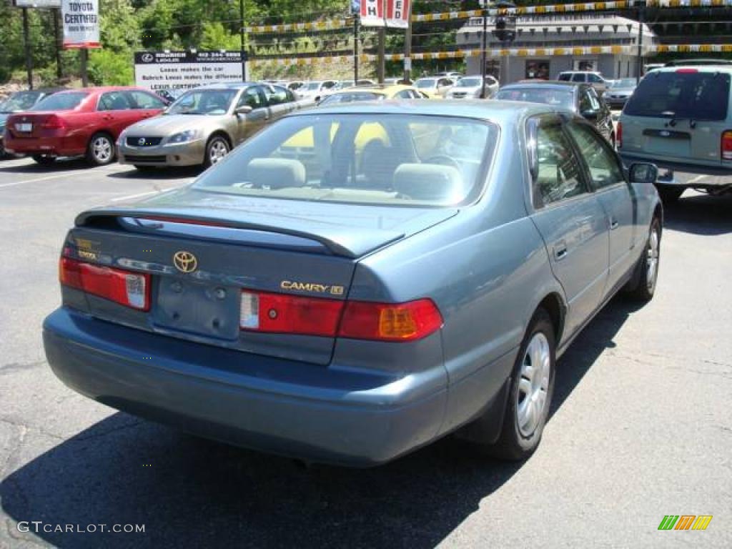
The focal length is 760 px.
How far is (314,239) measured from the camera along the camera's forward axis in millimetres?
2650

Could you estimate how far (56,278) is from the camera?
686 centimetres

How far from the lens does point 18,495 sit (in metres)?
3.21

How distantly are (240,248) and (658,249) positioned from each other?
4540 millimetres

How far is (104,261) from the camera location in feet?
10.2

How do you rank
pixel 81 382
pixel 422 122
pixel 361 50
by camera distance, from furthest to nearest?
1. pixel 361 50
2. pixel 422 122
3. pixel 81 382

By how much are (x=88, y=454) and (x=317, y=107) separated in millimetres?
2325

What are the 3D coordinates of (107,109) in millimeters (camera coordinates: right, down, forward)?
(-5292, -3374, 15484)

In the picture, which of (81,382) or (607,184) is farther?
(607,184)

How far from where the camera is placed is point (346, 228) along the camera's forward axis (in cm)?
285

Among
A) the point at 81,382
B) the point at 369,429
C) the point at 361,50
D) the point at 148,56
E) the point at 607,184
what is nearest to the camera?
the point at 369,429

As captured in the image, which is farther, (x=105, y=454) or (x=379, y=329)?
(x=105, y=454)

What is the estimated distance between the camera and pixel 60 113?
1455cm

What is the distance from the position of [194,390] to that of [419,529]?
3.40ft

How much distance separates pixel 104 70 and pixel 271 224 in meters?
61.8

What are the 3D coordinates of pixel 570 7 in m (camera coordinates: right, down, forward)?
(15.88, -20.78, 58.84)

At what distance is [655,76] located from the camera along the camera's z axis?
383 inches

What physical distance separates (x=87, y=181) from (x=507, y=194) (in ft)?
37.5

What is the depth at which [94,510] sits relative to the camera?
3.10m

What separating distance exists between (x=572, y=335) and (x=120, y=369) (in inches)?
93.3

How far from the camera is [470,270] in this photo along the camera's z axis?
290 centimetres

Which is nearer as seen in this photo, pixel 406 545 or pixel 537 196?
pixel 406 545

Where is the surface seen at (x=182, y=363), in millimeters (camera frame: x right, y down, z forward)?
(-684, 332, 2820)
